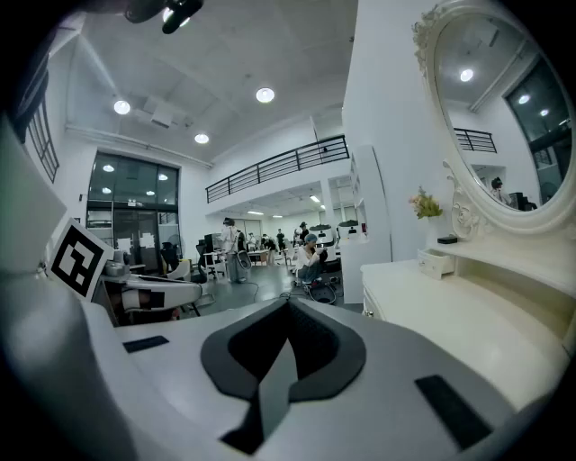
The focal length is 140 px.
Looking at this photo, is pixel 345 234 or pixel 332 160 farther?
pixel 332 160

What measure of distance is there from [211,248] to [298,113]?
193.83 inches

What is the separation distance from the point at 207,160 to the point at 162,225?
3320mm

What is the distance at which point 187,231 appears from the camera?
4423 millimetres

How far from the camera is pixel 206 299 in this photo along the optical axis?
211.2cm

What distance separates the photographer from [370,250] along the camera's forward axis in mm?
1369

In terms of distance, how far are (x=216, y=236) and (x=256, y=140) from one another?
12.409 ft

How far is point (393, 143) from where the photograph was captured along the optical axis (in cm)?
78.8

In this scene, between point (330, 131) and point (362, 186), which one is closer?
point (362, 186)

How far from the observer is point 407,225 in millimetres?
856

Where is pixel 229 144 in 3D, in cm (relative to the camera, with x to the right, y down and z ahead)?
(-237.3, -349.3, 460.0)

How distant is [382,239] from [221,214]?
579.5 centimetres

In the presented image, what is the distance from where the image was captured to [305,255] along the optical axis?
2.283 m

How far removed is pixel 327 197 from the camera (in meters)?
3.491

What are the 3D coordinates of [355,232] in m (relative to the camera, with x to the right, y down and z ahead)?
(1.344, 0.005, 2.571)

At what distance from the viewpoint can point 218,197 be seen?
5.056 m

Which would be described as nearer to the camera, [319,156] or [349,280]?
[349,280]

